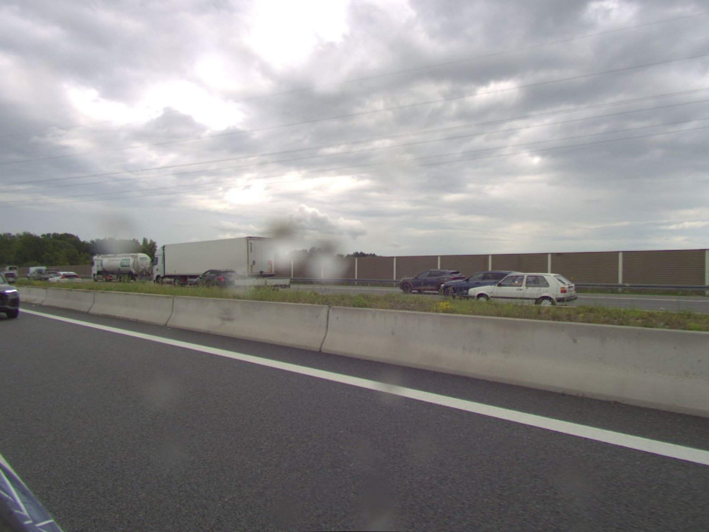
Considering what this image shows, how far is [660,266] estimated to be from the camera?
30.2 meters

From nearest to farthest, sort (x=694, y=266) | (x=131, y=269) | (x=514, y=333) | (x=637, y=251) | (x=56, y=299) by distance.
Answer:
(x=514, y=333) < (x=56, y=299) < (x=694, y=266) < (x=637, y=251) < (x=131, y=269)

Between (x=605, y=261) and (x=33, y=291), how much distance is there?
35.8 m

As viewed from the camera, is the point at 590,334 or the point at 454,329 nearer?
the point at 590,334

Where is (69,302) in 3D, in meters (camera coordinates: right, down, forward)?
(-11.34, 1.42, 17.70)

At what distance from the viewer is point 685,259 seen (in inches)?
1153

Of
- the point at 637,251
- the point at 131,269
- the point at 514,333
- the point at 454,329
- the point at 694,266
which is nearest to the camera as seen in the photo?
the point at 514,333

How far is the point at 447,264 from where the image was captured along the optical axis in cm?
4095

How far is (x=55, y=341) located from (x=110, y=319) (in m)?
4.57

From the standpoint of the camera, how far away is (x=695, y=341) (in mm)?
4480

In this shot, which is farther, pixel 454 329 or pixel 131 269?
pixel 131 269

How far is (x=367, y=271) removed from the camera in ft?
154

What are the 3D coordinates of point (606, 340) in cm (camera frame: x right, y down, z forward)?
(286, 82, 499)

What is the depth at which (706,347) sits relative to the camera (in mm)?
4407

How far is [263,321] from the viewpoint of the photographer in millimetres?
9260

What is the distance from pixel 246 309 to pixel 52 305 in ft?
45.1

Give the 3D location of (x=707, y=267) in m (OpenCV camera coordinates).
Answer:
(22.98, 0.13, 28.52)

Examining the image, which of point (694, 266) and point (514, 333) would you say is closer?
point (514, 333)

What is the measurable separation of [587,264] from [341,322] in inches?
1228

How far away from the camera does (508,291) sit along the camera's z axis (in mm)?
16936

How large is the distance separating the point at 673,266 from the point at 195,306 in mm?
31638

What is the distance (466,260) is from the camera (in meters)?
39.8

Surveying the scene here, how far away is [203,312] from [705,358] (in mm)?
9773
